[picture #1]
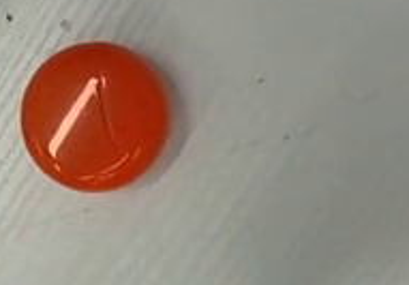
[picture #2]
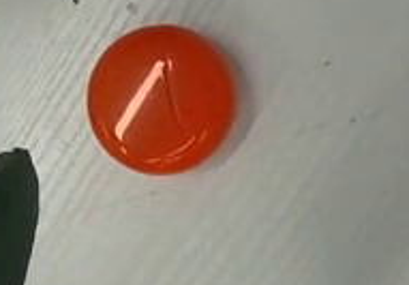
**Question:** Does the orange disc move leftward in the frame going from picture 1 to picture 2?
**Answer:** no

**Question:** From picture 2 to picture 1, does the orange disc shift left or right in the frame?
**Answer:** left

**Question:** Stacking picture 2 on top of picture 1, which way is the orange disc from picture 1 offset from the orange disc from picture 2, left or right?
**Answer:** left

